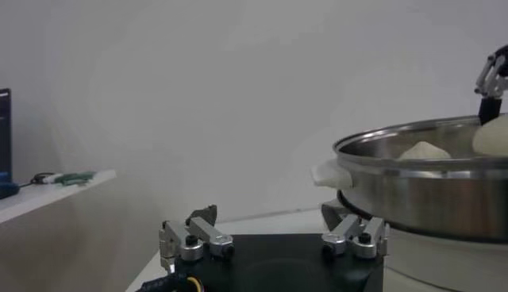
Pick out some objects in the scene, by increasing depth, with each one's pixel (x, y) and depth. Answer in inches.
1. stainless steel steamer pot: [464, 197]; 8.4 in
2. white electric cooker base: [458, 266]; 9.1 in
3. black monitor: [5, 139]; 24.9 in

